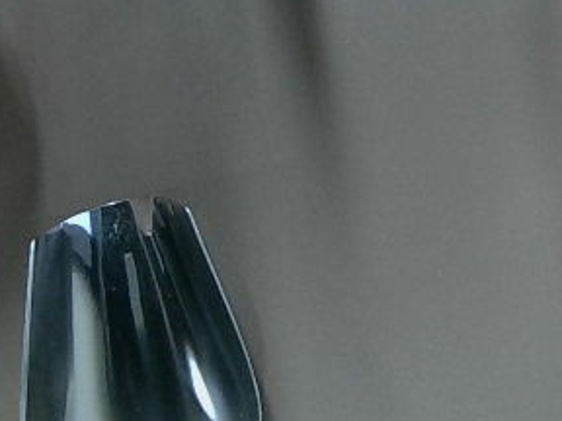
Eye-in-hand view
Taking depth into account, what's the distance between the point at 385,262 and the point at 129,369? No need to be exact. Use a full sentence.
The real-world distance between the point at 385,262 and the point at 129,369 is approximately 12 cm.
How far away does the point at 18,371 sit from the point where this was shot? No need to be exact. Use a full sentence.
Looking through the camera, the point at 18,371 is about 42 cm away.
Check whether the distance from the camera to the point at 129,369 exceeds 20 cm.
yes
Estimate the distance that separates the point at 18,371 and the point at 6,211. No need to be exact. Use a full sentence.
The actual distance between the point at 18,371 and the point at 6,211 is close to 7 cm.
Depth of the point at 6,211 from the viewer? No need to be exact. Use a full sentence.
Measured from the camera, the point at 6,211 is 42 cm away.
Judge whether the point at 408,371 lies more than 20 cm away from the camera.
yes
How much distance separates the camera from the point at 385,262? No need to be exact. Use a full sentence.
The estimated depth of the point at 385,262 from the camera is 40 cm.
